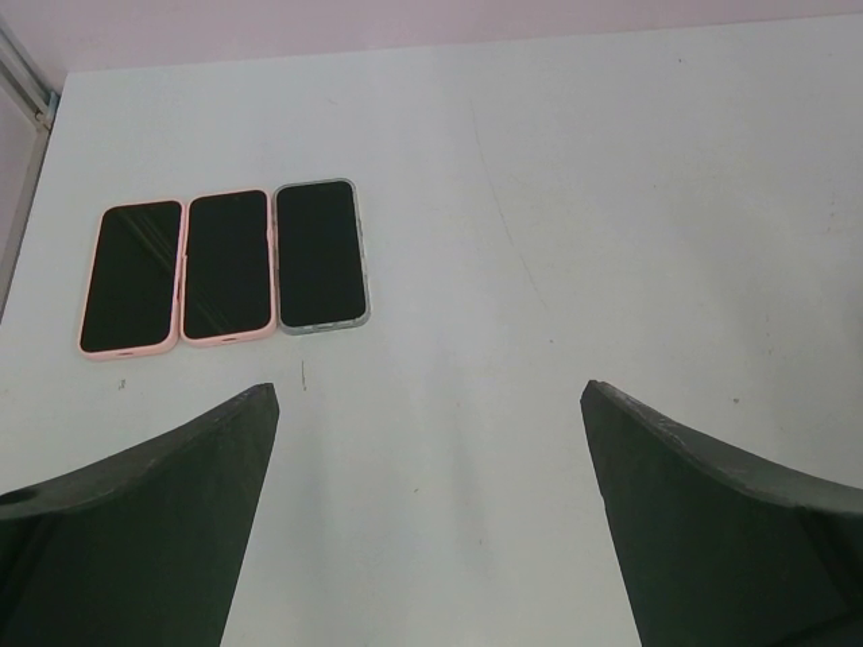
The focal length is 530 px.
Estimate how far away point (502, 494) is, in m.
0.37
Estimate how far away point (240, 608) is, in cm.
33.7
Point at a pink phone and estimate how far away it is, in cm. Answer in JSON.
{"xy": [132, 278], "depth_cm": 43.9}
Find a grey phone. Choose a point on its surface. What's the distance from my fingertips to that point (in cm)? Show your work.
Where the fingertips would meet: at (429, 390), depth ≈ 14.9 cm
Grey phone: at (322, 254), depth ≈ 45.5 cm
Ahead = object depth - fingertip depth = 45.5 - 14.9 = 30.6 cm
Right of the fingertips ≈ -9.6 cm
Down from the fingertips ≈ -8.1 cm
Straight-line distance = sqrt(ahead^2 + right^2 + down^2) = sqrt(30.6^2 + (-9.6)^2 + (-8.1)^2) = 33.1 cm
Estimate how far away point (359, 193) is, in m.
0.50
